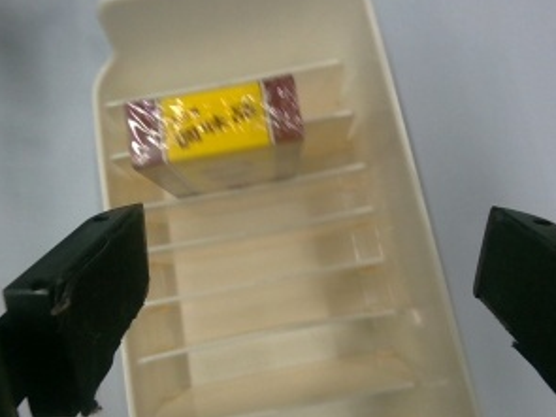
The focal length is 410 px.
Work out how far the spot at (411, 227) is from the camera's viewpoint. (in mm) Answer: 171 mm
Can you tell how far the spot at (413, 189) is from the camera in mm? Answer: 166 mm
the spot at (87, 359) or the spot at (117, 146) nearer to camera Answer: the spot at (87, 359)
Estimate the distance from the camera to the spot at (25, 16). (in mm) Answer: 285 mm
depth from camera for the spot at (389, 170)
(in mm) Answer: 182 mm
